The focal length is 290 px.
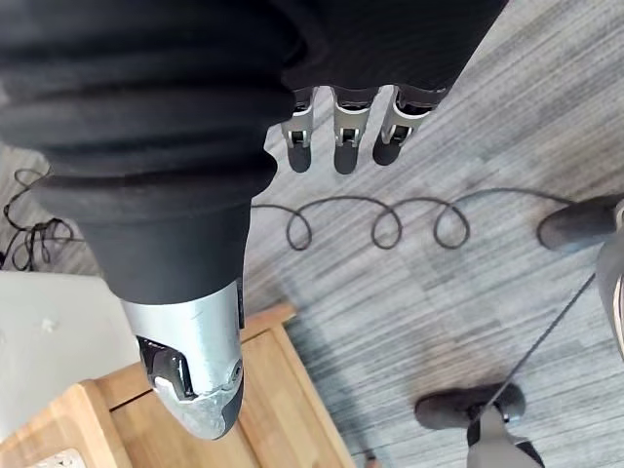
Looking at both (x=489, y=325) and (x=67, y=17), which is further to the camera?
(x=489, y=325)

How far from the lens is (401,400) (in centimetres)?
60.3

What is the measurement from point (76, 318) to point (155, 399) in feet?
2.18

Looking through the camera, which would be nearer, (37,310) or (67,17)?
(67,17)

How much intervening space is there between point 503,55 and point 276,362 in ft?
2.24

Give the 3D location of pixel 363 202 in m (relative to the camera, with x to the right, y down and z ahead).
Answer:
(0.124, -0.089, 0.624)

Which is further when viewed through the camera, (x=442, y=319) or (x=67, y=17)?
(x=442, y=319)

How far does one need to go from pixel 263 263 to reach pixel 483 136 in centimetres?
52.7

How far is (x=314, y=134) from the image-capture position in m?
0.67

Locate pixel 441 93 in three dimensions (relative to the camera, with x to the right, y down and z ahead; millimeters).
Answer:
(51, -57, 111)

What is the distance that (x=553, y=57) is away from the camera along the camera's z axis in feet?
1.58

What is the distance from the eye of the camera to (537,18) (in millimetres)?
491

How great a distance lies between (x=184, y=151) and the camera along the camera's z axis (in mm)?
46

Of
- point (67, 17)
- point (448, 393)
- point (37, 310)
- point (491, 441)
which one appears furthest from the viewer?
point (37, 310)

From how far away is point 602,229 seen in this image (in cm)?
42.5

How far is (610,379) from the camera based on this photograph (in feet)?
1.52

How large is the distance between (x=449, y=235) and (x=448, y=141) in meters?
0.18

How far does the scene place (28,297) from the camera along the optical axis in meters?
0.74

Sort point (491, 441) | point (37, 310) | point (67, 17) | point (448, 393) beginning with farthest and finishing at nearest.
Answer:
1. point (37, 310)
2. point (448, 393)
3. point (491, 441)
4. point (67, 17)

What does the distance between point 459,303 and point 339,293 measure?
234 millimetres

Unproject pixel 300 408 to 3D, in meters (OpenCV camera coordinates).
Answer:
(-0.007, 0.293, 0.526)

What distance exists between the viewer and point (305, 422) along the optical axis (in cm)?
51.2

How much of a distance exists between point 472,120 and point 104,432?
0.69 meters
